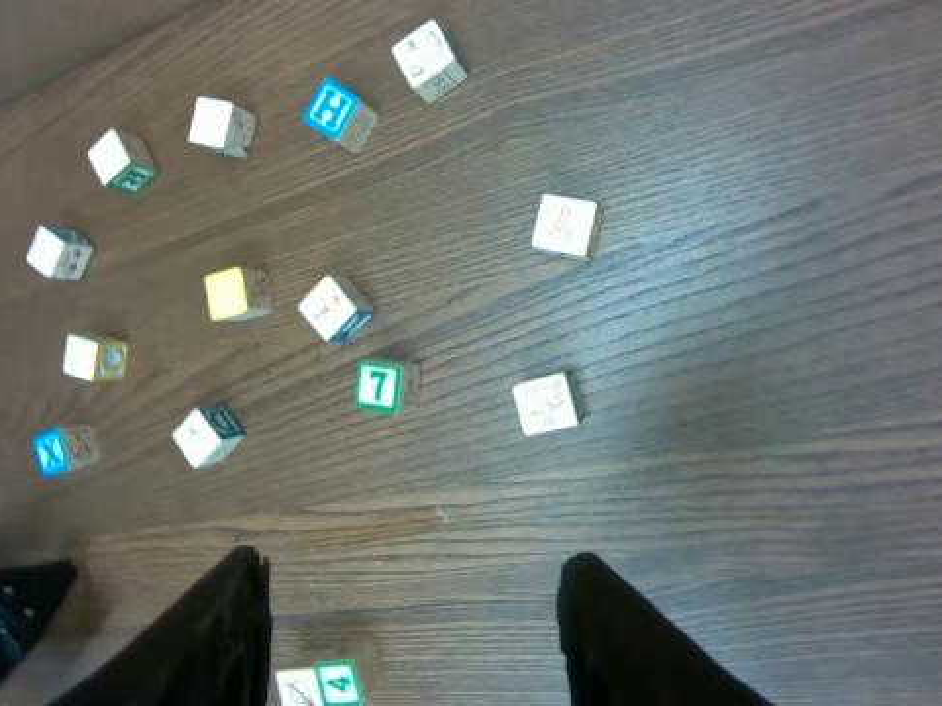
the blue-topped cube at (342, 116) or the teal-topped cube at (118, 155) nearer to camera

The closer one is the blue-topped cube.

From this photo, how wide is the blue-topped cube at (342, 116)?

Roughly 39 mm.

What is the distance between the camera and the white cube at (432, 69)?

372 mm from the camera.

